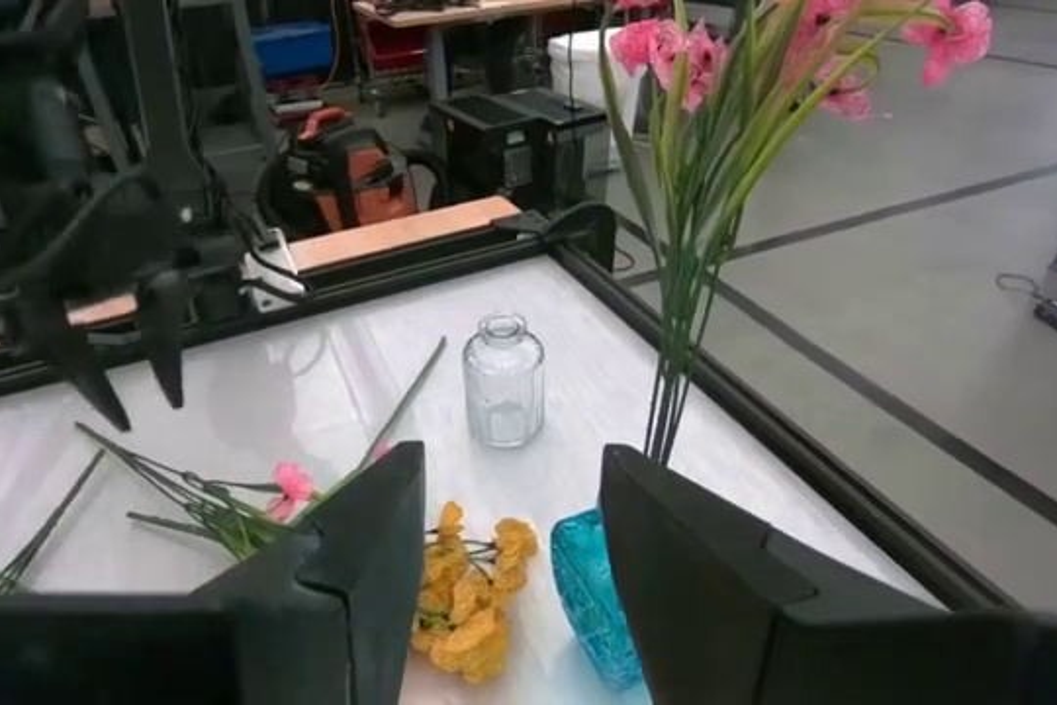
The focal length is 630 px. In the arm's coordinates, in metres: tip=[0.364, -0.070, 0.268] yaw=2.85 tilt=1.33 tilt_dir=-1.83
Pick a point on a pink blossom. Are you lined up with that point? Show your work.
Pink blossom: at (635, 42)
Spot straight below the gripper: below the image
Gap right in the image ≈ 0.056 m
Gap up in the image ≈ 0.160 m
Image right, in the arm's axes = (cos(yaw), sin(yaw)) = (cos(2.85), sin(2.85)) = (-0.958, 0.287)
Image up, in the arm's axes = (-sin(yaw), cos(yaw)) = (-0.287, -0.958)
Move = gap right · image right + gap up · image up = 0.056 · (-0.958, 0.287) + 0.160 · (-0.287, -0.958) = (-0.100, -0.137) m
Target = tip + move = (0.364, -0.070) + (-0.100, -0.137) = (0.264, -0.207) m
Distance to move = √((-0.100)² + (-0.137)²) = 0.170 m
Lined up (within 0.02 m)? 0.170 ≥ 0.02, so no
